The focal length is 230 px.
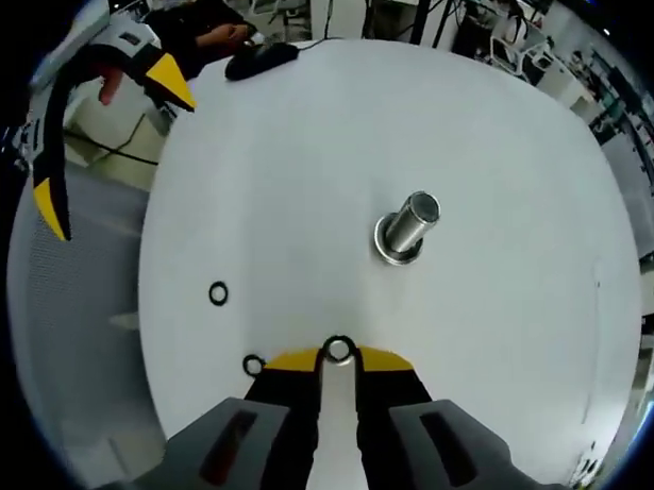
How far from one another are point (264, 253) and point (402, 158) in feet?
0.47

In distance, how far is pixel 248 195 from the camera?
0.581 ft

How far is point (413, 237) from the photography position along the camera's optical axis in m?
0.12

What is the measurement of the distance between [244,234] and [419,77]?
0.30 m

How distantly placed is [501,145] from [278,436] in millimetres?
322

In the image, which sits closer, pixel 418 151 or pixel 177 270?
pixel 177 270

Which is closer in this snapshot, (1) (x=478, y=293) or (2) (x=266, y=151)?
(1) (x=478, y=293)

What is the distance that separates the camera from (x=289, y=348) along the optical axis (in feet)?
0.47

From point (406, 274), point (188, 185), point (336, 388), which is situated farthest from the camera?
point (188, 185)

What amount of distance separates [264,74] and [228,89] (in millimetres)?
52

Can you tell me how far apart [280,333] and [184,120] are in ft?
0.91

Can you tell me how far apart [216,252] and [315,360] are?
0.393 ft

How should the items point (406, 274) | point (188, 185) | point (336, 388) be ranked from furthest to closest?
point (188, 185) → point (406, 274) → point (336, 388)

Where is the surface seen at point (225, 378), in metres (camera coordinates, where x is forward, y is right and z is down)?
(0.136, -0.077, 0.100)

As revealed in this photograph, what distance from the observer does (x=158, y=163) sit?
19.8 centimetres

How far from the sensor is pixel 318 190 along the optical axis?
6.93 inches

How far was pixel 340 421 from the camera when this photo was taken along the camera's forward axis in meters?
0.13

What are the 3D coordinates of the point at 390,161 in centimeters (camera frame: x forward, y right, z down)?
(18.4, 5.6, -7.4)

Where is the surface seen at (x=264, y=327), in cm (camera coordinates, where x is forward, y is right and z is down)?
(14.7, -4.4, 5.8)

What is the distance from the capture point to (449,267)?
0.511ft

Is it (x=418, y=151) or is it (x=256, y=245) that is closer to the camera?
(x=256, y=245)

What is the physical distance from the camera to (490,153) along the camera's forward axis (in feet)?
0.62

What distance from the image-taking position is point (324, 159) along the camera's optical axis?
7.27 inches
